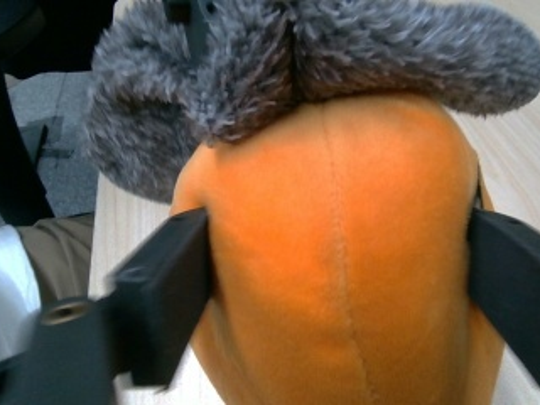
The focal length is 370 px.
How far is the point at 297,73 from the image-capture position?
0.079 meters

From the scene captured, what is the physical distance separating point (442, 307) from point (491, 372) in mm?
30

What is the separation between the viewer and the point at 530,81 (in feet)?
0.297

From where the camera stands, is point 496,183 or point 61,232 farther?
point 61,232

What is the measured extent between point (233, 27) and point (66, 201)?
1.250 metres

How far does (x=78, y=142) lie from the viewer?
1.335 meters

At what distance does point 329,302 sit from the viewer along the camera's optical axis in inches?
2.93

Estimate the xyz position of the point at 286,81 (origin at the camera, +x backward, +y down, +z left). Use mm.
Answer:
(-80, -26, -4)

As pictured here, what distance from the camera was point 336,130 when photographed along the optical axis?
0.080m

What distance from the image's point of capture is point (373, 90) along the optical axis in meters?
0.083

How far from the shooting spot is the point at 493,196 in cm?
22.2

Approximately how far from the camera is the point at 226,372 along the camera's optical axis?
95 millimetres

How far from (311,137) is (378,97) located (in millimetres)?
19

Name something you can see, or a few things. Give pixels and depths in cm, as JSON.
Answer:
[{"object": "orange plush toy", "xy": [338, 253], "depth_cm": 7.5}]

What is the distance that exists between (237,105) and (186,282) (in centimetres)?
4.0

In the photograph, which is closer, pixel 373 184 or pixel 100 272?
pixel 373 184

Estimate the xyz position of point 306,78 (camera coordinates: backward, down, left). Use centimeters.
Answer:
(-7.9, -2.7, -0.8)

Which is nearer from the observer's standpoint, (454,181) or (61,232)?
(454,181)
